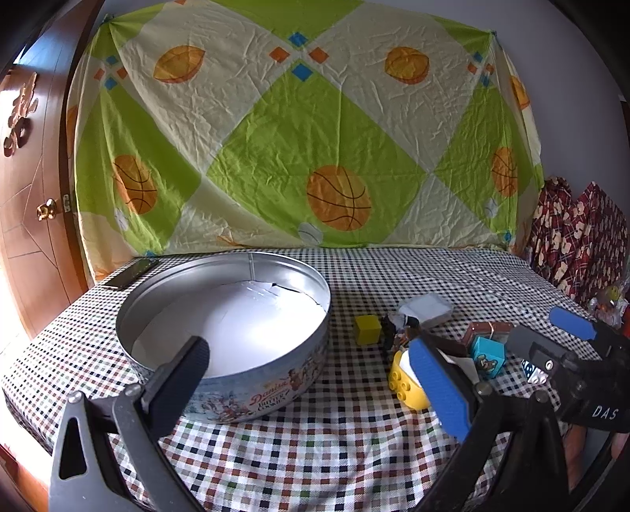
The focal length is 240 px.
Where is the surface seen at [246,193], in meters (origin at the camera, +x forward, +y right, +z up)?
(0.523, -0.141, 0.175)

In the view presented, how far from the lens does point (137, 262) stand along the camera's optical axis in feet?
1.694

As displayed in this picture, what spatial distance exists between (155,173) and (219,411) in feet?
1.805

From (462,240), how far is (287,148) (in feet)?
1.781

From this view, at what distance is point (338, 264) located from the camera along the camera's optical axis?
52.2 centimetres

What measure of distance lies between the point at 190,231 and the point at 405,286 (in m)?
0.506

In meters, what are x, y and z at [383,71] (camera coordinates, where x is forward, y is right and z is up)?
(0.410, 0.181, 0.475)

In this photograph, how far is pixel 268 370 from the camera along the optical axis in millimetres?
170

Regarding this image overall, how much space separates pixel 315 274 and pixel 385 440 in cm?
21.8

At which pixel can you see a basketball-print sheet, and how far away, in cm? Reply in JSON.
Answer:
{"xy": [299, 150], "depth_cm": 48.2}

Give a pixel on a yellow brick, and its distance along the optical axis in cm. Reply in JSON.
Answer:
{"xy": [406, 384], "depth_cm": 18.8}

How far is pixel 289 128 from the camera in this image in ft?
1.504

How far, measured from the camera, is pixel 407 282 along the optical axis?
0.434 metres

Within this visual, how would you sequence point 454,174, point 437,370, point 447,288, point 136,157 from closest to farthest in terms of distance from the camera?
point 437,370
point 447,288
point 136,157
point 454,174

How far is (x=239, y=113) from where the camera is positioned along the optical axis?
43.3 cm

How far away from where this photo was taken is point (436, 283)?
0.424 m

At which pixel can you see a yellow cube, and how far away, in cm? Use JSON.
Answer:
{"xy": [367, 329], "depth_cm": 27.4}

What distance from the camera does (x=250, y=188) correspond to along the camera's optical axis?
516 mm

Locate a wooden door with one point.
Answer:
(28, 166)

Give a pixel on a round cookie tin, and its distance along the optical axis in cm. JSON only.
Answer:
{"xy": [272, 388], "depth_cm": 18.0}

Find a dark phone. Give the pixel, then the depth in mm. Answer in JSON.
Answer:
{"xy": [128, 274], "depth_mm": 453}

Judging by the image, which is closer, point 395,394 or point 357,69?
point 395,394

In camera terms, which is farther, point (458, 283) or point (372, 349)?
point (458, 283)
